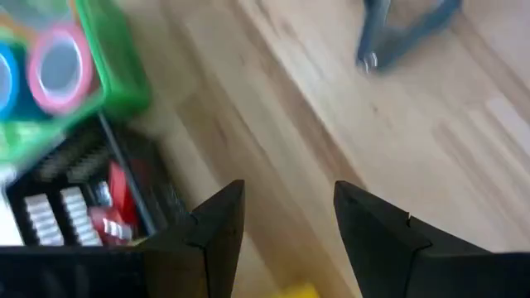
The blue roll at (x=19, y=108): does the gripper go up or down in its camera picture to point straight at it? up
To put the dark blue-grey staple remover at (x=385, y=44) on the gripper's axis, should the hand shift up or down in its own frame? up
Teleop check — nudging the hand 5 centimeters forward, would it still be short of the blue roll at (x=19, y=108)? yes
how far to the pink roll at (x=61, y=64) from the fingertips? 17.6 centimeters
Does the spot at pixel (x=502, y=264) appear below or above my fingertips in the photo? below
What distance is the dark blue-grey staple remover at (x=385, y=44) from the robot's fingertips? 10.6 centimeters
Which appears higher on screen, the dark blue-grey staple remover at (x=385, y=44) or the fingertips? the dark blue-grey staple remover at (x=385, y=44)
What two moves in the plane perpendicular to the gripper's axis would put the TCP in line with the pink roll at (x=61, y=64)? left: 14.6 centimeters, up: 4.9 centimeters
